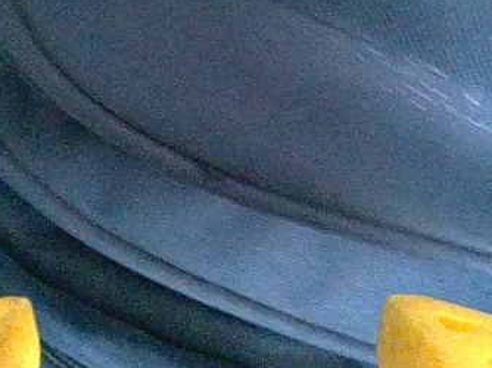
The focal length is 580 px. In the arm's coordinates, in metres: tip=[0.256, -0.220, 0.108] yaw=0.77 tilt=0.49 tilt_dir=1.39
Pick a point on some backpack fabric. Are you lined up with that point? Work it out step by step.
Backpack fabric: at (242, 52)
Spot straight below the gripper: (138, 234)
Gap right in the picture: about 0.017 m
Gap up in the picture: about 0.041 m
Picture right, in the arm's axes = (cos(yaw), sin(yaw)) = (cos(0.77), sin(0.77)) = (0.718, 0.696)
Picture up, in the arm's axes = (-sin(yaw), cos(yaw)) = (-0.696, 0.718)
Move = gap right * picture right + gap up * picture up = 0.017 * (0.718, 0.696) + 0.041 * (-0.696, 0.718) = (-0.016, 0.041) m
Goal = tip + move = (0.256, -0.220) + (-0.016, 0.041) = (0.240, -0.179) m
Length of the move = sqrt((-0.016)^2 + 0.041^2) = 0.044 m
Lined up (within 0.02 m)? 0.044 >= 0.02, so no
